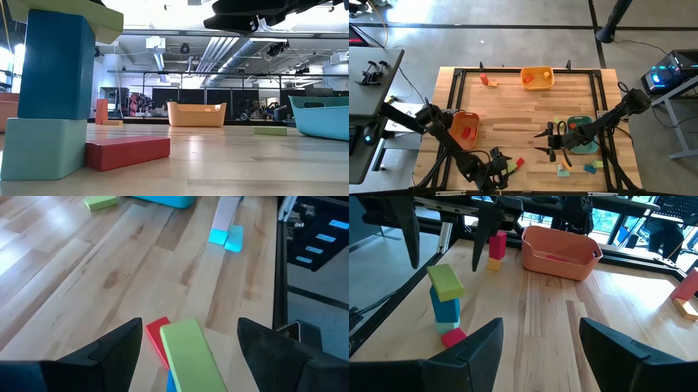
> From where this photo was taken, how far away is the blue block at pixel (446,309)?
24.4 cm
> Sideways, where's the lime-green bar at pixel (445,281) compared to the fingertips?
left 11.3 cm
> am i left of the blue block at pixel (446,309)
nope
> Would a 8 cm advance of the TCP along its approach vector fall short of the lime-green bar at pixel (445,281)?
yep
